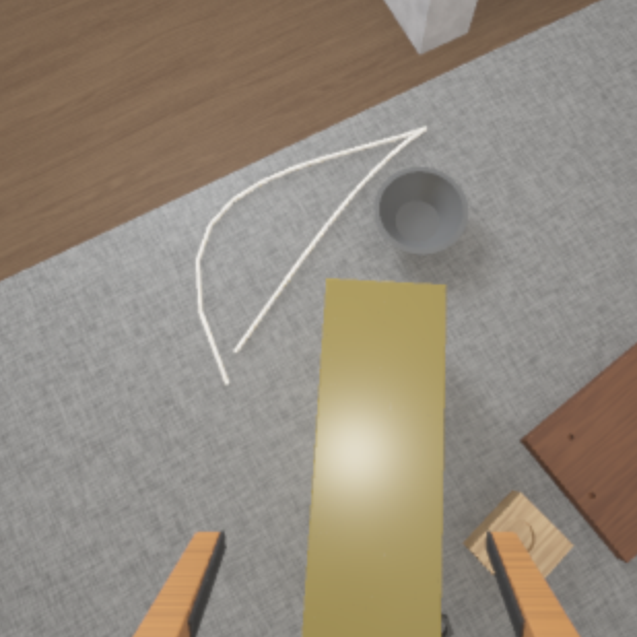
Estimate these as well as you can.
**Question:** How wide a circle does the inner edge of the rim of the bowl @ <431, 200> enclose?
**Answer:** approximately 3 inches

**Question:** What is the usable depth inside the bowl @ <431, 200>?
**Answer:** approximately 1 inch

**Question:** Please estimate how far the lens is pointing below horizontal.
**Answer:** approximately 75°

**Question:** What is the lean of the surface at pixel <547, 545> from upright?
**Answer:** approximately 90°

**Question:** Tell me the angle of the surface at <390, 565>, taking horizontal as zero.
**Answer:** approximately 0°

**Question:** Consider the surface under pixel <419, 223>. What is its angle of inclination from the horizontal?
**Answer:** approximately 0°

